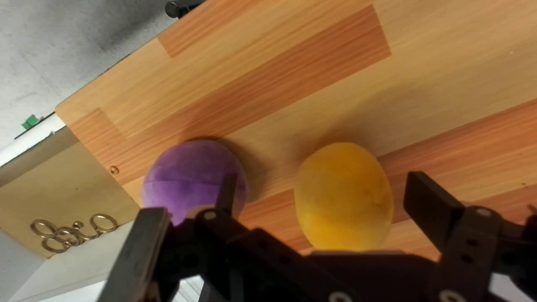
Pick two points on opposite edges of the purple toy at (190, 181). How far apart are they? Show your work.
Real size ≈ 6.4 cm
Edge pixels: (141, 192), (242, 170)
Size in the image = sqrt((242 - 141)^2 + (192 - 170)^2) = 103 px
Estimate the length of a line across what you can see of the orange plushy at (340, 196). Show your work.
Real size ≈ 5.6 cm
Edge pixels: (294, 196), (392, 196)
Size in the image = 392 - 294 = 98 px
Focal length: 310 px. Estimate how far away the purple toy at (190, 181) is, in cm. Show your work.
Distance from the camera = focal length * real size / size in the image = 310 * 6.4 / 103 = 19.3 cm
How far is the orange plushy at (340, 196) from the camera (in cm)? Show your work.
Distance from the camera = focal length * real size / size in the image = 310 * 5.6 / 98 = 17.7 cm
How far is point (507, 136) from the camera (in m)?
0.188
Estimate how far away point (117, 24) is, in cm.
77.0
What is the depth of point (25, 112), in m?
0.935
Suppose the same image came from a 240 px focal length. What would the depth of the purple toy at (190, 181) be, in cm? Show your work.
Distance from the camera = focal length * real size / size in the image = 240 * 6.4 / 103 = 14.9 cm
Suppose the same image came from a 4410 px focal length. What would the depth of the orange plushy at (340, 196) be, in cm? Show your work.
Distance from the camera = focal length * real size / size in the image = 4410 * 5.6 / 98 = 252.0 cm
